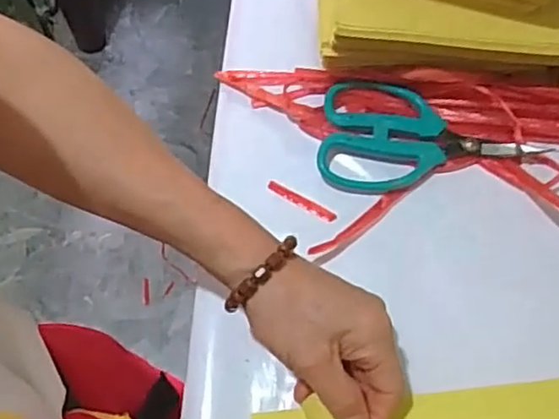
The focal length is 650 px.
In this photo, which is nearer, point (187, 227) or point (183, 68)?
point (187, 227)

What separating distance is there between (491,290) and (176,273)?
98.4 centimetres

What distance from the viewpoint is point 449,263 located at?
43.1 centimetres

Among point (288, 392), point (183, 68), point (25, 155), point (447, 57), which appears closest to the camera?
point (25, 155)

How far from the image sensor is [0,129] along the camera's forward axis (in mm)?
317

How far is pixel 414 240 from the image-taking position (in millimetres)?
432

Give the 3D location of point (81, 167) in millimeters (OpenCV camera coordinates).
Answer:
(-98, -21, 322)

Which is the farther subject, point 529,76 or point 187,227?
point 529,76

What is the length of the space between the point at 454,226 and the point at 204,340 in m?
0.182

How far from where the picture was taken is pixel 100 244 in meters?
1.389

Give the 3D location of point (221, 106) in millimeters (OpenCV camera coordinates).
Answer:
(-43, -76, 480)

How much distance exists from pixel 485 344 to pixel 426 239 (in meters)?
0.077

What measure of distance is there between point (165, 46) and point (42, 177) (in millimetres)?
1364

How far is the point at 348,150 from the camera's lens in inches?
17.57

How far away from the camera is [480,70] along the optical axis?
0.447 metres

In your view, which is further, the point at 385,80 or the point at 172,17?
the point at 172,17

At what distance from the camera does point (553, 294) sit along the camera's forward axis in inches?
16.65

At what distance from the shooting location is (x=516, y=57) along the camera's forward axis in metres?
0.427

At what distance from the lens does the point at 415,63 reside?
1.463 ft

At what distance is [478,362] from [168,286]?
99.2 cm

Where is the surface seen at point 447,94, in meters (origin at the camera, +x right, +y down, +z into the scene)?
(0.117, -0.080, 0.452)

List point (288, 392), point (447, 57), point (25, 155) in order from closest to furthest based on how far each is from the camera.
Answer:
point (25, 155) → point (288, 392) → point (447, 57)

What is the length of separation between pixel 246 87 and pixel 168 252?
91.6 centimetres
